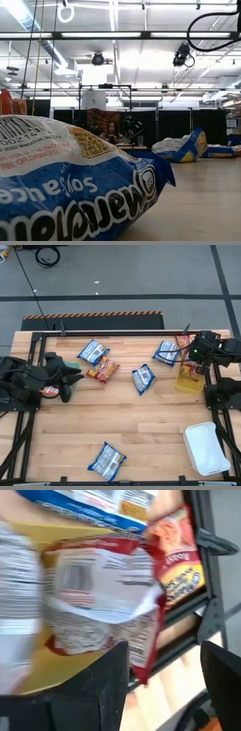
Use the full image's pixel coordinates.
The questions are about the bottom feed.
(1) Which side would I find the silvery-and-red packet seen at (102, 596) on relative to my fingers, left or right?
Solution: left
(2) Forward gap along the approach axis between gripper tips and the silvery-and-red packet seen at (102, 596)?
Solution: 5.3 cm
